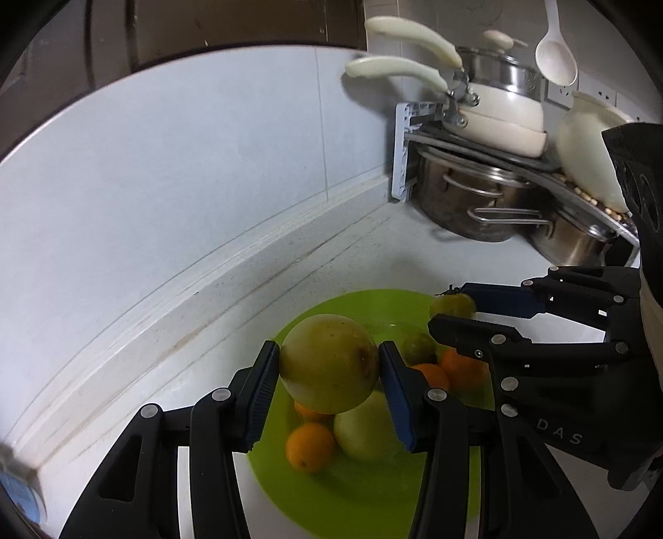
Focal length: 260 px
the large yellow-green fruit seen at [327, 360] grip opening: 43 millimeters
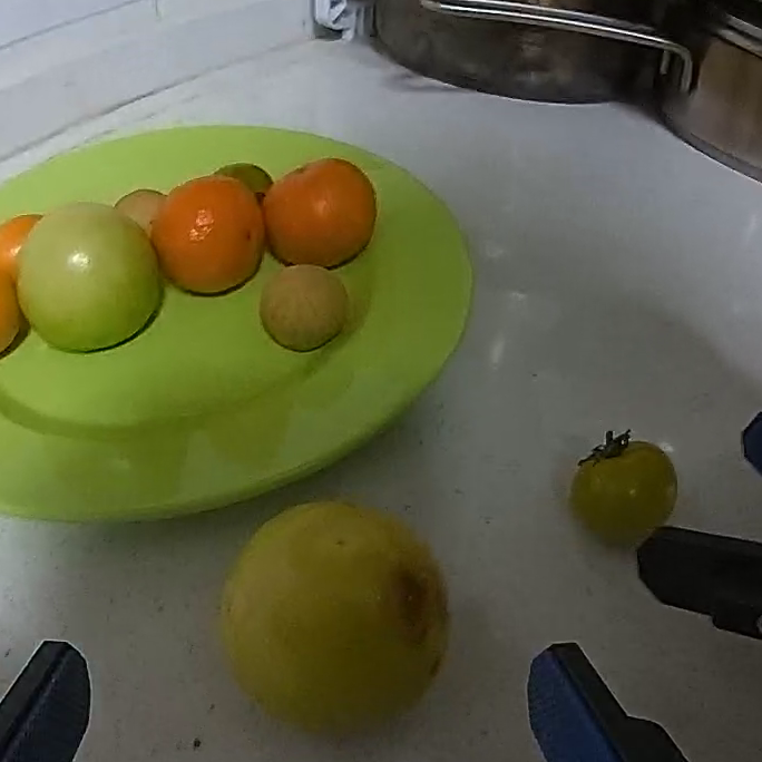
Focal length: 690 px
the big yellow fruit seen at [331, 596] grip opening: 44 millimeters
